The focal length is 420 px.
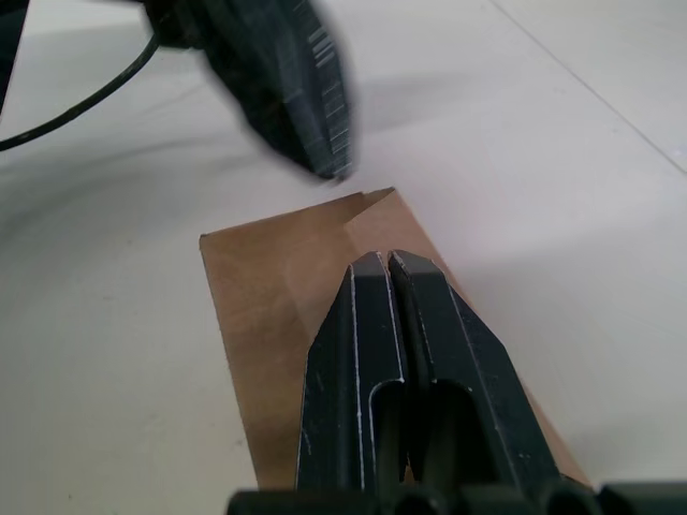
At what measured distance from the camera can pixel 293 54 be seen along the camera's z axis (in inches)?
3.89

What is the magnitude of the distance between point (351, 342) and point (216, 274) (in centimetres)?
6.4

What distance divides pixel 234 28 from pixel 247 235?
53 mm

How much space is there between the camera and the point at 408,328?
0.070 m

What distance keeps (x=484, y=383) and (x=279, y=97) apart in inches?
3.08

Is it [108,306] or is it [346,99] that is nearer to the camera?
[346,99]

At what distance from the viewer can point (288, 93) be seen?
0.100 meters

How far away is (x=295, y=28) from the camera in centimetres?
9.9

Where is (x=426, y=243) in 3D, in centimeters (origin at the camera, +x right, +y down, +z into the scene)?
(2.3, -0.3, 11.7)

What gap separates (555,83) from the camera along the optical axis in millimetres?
283

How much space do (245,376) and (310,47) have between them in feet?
0.264

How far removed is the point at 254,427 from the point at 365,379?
0.152 ft

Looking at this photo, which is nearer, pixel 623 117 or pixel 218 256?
pixel 218 256

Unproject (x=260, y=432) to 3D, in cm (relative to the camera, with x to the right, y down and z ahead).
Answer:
(-1.9, 4.0, 9.3)

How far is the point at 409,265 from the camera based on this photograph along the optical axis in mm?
84

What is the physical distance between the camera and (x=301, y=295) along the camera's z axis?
10.7cm

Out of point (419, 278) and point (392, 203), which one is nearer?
point (419, 278)

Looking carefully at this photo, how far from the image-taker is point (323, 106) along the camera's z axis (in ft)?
0.344

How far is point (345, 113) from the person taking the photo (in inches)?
4.17

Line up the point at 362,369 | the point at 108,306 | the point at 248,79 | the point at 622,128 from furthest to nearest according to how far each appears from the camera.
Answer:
the point at 622,128
the point at 108,306
the point at 248,79
the point at 362,369

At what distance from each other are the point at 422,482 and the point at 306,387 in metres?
0.025

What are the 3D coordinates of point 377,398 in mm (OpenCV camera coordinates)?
(5, 20, 59)

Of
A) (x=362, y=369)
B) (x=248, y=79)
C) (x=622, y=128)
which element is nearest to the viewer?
(x=362, y=369)
